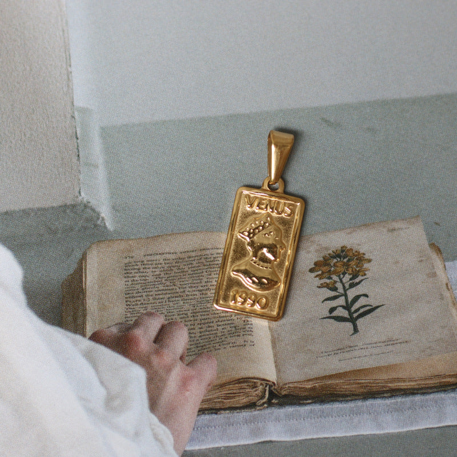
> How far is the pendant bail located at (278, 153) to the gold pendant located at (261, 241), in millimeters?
About 17 mm.
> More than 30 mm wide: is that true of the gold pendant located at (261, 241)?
No.
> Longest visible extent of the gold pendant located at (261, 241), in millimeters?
About 34 mm.
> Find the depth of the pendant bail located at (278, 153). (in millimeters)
About 130 mm.
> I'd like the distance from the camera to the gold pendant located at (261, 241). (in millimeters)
About 126 mm.
